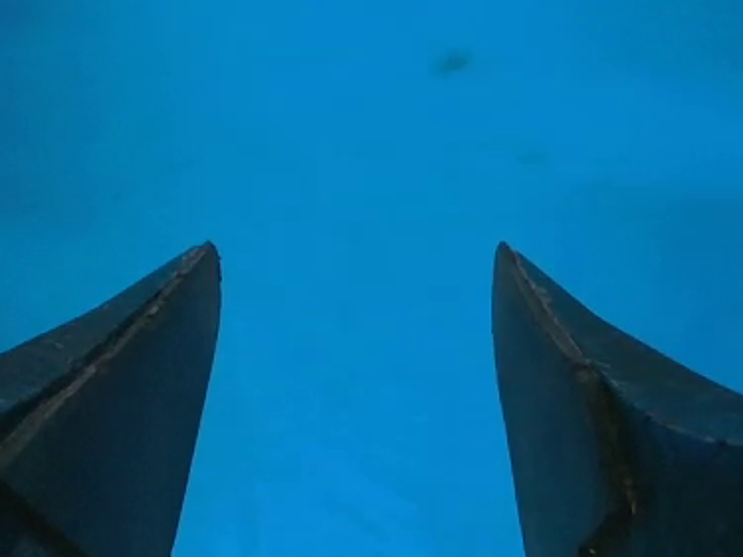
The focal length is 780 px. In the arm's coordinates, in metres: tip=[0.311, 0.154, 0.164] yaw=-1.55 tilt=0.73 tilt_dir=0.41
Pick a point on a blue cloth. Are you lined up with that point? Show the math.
Blue cloth: pixel (666, 50)
Going straight down, the gripper lands at: (507, 138)
Error right in the picture ≈ 0.054 m
Error up in the picture ≈ 0.034 m
Picture right, in the arm's axes = (cos(yaw), sin(yaw)) = (cos(-1.55), sin(-1.55)) = (0.021, -1.000)
Picture up, in the arm's axes = (-sin(yaw), cos(yaw)) = (1.000, 0.021)
Move = error right * picture right + error up * picture up = 0.054 * (0.021, -1.000) + 0.034 * (1.000, 0.021) = (0.035, -0.053) m
New position = tip + move = (0.311, 0.154) + (0.035, -0.053) = (0.346, 0.101) m
Length of the move = sqrt(0.035^2 + (-0.053)^2) = 0.064 m
Lined up (within 0.02 m)? 0.064 >= 0.02, so no
